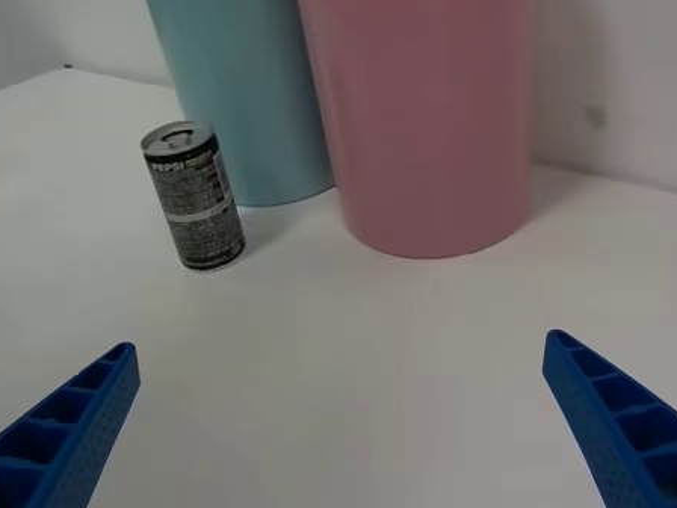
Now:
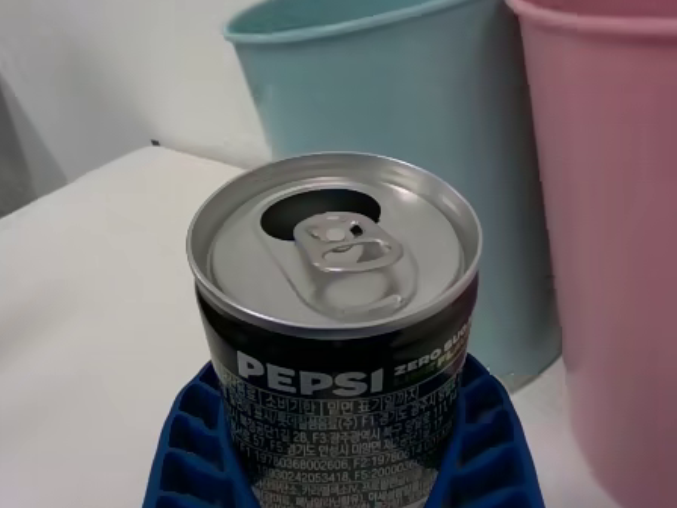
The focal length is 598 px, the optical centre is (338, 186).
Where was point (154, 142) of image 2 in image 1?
[67, 65]
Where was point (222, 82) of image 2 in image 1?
[127, 8]
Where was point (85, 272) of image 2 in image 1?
[7, 151]
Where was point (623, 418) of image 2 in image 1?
[344, 171]
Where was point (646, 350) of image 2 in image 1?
[343, 119]
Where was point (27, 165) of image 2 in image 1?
out of view
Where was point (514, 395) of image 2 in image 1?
[309, 196]
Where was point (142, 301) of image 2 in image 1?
[57, 165]
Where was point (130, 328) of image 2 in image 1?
[48, 180]
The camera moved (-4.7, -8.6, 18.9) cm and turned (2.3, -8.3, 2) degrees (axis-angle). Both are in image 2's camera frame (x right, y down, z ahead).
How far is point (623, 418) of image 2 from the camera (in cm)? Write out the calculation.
In image 1: (344, 171)
Lens distortion: small
With the camera's turn undone = (344, 171) rotated by (-2.3, 8.3, -2) degrees = (431, 193)
Disparity in y = 193 - 418 = -225 px
Pixels from centre = 193 - 186 = 7 px
Depth = (focal length * move down - pixels from centre * move ahead) / disparity = (598 * (-8.6) - 7 * 18.9) / (-225) = (-5142.8 - 132.3) / (-225) = -5275.1 / (-225) = 23.4 cm
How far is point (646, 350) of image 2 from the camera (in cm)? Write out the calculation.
In image 1: (343, 119)
Lens distortion: small
With the camera's turn undone = (343, 119) rotated by (-2.3, 8.3, -2) degrees = (428, 141)
Disparity in x = 428 - 646 = -218 px
Pixels from centre = 428 - 338 = 90 px
Depth = (focal length * move right - pixels from centre * move ahead) / disparity = (598 * (-4.7) - 90 * 18.9) / (-218) = (-2810.6 - 1701) / (-218) = -4511.6 / (-218) = 20.7 cm
